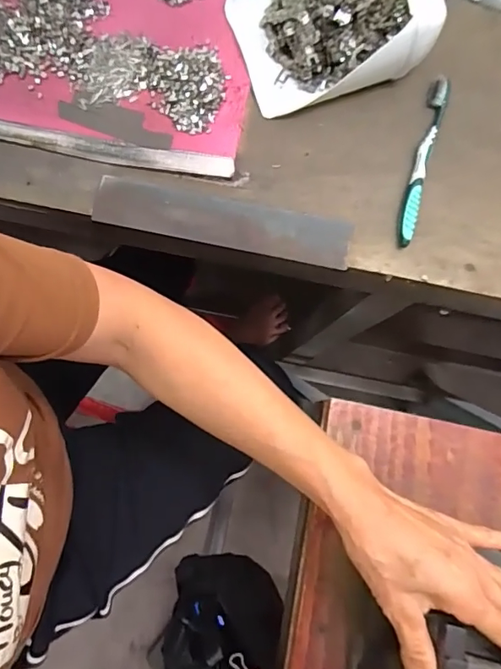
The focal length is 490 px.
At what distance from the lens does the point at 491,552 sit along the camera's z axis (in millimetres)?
403

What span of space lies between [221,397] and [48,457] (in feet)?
0.705

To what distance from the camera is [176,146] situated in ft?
1.525

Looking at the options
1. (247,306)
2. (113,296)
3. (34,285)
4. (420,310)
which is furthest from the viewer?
(420,310)

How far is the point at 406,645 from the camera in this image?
349mm

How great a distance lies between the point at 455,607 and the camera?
0.339 m

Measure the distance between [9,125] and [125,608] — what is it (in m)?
0.997

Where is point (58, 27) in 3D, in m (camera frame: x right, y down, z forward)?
(-0.201, -0.322, 0.465)

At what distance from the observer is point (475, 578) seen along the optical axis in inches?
13.87

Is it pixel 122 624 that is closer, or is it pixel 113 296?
pixel 113 296

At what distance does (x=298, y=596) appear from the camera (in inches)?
18.09

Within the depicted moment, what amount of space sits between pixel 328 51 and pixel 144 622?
1092 mm

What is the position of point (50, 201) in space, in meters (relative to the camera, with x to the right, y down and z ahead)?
(-0.201, -0.133, 0.454)

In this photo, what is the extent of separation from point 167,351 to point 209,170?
20.9cm

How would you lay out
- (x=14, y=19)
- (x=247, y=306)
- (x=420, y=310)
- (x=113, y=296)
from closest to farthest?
(x=113, y=296) < (x=14, y=19) < (x=247, y=306) < (x=420, y=310)

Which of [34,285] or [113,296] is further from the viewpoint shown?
[113,296]

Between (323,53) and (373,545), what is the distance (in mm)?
441

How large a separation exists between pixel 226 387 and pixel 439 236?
0.273m

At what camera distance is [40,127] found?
455mm

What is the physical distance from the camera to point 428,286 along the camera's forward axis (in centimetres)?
48.9

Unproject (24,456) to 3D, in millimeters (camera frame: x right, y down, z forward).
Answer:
(-159, 84, 327)

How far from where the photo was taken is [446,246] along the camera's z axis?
0.490m

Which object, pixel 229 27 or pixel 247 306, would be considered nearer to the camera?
pixel 229 27
